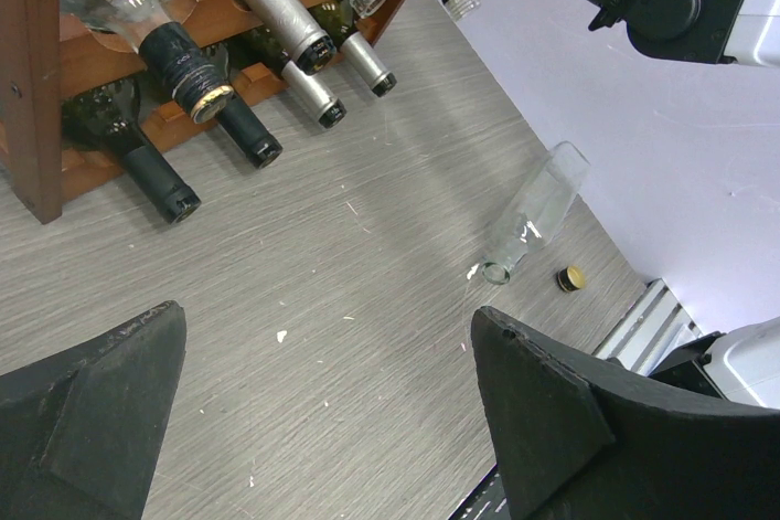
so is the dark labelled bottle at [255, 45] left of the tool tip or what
Yes
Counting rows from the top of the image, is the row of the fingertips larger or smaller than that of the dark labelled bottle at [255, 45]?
Larger
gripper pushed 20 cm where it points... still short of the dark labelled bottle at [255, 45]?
Yes
